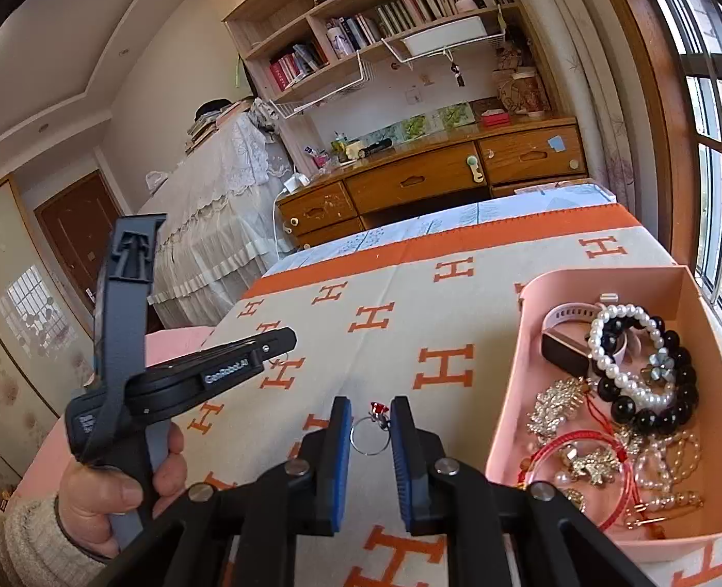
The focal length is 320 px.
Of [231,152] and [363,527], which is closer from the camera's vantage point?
[363,527]

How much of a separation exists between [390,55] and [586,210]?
49.23 inches

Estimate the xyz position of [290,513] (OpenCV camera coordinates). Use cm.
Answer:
(-1.7, 5.0, 5.9)

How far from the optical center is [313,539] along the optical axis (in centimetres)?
14.9

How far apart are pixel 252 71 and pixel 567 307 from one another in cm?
161.8

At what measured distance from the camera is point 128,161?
2161 millimetres

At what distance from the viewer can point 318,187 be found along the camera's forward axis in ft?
3.851

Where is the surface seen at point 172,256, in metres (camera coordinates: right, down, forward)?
(-1.162, -0.250, 1.691)

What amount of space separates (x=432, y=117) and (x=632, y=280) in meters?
1.446

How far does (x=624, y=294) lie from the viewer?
0.167m

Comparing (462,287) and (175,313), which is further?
(175,313)

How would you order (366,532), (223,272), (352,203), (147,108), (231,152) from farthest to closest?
1. (147,108)
2. (223,272)
3. (231,152)
4. (352,203)
5. (366,532)

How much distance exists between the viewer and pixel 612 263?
236 millimetres

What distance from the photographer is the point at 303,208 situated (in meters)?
1.253

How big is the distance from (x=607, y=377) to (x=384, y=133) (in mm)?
1578

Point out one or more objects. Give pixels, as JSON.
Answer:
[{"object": "red stone", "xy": [372, 430]}]

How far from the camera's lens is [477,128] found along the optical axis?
97.1cm

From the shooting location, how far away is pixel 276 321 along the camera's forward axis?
0.435 metres
